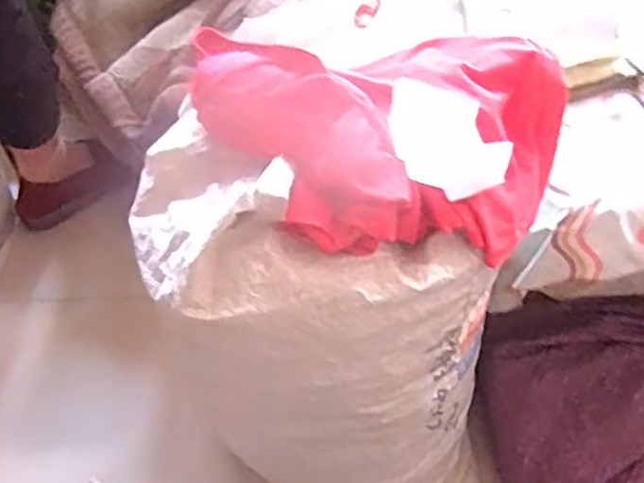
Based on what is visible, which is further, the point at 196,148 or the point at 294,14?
the point at 294,14

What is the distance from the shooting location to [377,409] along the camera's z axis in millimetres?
667

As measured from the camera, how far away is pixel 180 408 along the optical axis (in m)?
0.887

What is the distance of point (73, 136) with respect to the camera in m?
1.148

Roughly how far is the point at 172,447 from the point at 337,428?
278 mm

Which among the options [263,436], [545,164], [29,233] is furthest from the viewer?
[29,233]

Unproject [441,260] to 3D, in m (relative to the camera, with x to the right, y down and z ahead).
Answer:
(0.098, 0.015, 0.563)

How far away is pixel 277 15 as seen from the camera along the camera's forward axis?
2.767 ft

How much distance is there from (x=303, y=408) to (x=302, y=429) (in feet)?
0.174

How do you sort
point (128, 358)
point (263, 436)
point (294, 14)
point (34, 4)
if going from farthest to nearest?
point (34, 4) > point (128, 358) > point (294, 14) > point (263, 436)

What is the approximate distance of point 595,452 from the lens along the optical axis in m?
0.784

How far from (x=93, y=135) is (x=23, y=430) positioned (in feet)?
1.591

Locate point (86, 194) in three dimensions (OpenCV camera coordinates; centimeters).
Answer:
(-39.3, -7.9, 117.4)

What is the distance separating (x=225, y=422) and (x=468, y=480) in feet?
1.048

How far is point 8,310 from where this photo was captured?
1.093 m

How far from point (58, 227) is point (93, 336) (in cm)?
22.4

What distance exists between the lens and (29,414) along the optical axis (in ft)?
3.172

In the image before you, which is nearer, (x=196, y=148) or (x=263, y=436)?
(x=196, y=148)

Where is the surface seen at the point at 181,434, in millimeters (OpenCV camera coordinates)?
(-177, 244, 882)

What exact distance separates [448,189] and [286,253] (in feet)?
0.443

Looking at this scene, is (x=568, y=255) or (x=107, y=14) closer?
(x=568, y=255)

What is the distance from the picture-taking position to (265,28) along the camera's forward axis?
2.731 ft

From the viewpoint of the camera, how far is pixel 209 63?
0.550 metres
